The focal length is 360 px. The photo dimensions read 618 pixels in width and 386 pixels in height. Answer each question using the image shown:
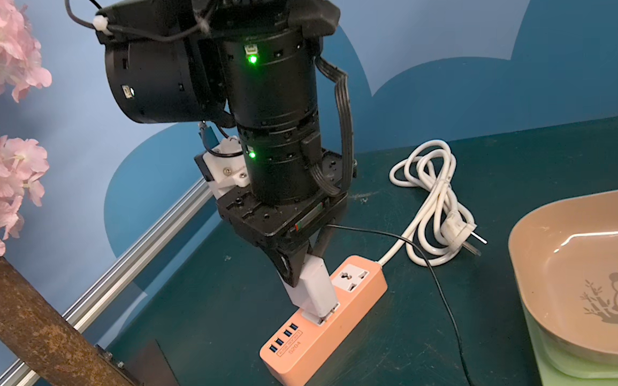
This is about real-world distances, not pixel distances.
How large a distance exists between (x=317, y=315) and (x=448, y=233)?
15.8 centimetres

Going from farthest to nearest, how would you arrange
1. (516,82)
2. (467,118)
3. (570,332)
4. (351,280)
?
(467,118) > (516,82) > (351,280) > (570,332)

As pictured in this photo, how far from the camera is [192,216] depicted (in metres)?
0.632

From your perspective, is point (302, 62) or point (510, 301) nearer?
point (302, 62)

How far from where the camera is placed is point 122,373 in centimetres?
37.5

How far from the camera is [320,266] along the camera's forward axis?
0.314m

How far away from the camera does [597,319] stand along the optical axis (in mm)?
255

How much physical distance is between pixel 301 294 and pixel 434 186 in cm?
22.6

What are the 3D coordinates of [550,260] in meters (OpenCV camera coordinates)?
(0.196, 0.054, 0.303)

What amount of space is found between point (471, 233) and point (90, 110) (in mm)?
541

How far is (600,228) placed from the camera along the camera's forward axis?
305 mm

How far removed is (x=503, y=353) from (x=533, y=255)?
0.078 metres

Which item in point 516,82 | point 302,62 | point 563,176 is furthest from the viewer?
point 516,82

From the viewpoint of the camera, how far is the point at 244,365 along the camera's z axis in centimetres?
37.2

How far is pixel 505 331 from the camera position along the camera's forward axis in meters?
0.306

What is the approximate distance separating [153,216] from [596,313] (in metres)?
0.582

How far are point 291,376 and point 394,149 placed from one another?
0.418 m

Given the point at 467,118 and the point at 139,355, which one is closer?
the point at 139,355

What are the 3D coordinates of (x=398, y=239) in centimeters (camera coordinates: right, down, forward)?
(10.5, 5.6, 43.6)

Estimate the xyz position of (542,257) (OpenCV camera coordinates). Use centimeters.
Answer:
(18.9, 5.2, 30.2)

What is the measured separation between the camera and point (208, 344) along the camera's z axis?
417 millimetres

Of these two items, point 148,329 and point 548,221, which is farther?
point 148,329

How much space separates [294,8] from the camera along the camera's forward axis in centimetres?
19.4
